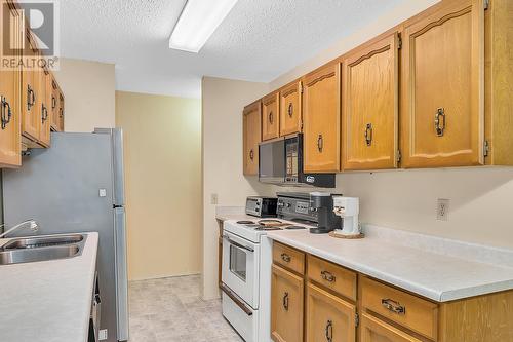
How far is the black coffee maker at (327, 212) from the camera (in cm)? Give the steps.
Edges: (325, 192), (325, 233)
Actual size: about 30.0 cm
Size in the image = 233 - 192 = 41 px
Focal length: about 330 px
Depth = focal length * actual size / size in the image = 330 * 30.0 / 41 = 241.5 cm
